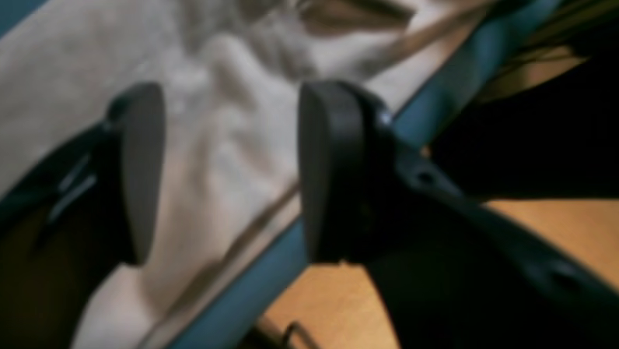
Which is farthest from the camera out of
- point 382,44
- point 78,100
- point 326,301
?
point 326,301

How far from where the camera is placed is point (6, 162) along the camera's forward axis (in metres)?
0.172

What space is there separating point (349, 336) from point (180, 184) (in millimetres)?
947

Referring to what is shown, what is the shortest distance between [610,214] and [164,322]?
5.040 feet

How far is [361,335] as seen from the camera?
1058mm

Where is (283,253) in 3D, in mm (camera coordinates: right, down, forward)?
(-14, 39, 215)

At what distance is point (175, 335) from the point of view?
0.195m

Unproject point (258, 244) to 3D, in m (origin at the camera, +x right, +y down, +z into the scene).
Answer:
(-0.026, 0.034, 0.209)

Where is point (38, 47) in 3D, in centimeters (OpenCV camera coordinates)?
(-12.9, -6.0, 18.1)

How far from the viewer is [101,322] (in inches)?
7.21

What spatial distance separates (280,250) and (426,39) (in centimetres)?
14.6

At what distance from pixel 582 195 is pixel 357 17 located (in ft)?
2.898

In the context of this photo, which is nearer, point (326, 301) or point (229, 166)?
point (229, 166)

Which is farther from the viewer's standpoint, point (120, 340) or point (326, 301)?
point (326, 301)

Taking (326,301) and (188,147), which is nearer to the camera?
(188,147)

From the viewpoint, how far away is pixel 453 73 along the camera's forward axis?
0.875 feet

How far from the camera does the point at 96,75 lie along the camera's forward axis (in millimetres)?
187

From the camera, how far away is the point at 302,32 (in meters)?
0.218

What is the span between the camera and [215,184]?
18.8cm

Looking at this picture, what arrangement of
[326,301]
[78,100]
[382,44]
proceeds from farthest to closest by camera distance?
[326,301] → [382,44] → [78,100]

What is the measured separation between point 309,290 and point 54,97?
0.904 m

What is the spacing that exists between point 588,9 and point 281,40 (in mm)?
687

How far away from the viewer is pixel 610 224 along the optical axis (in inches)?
54.92
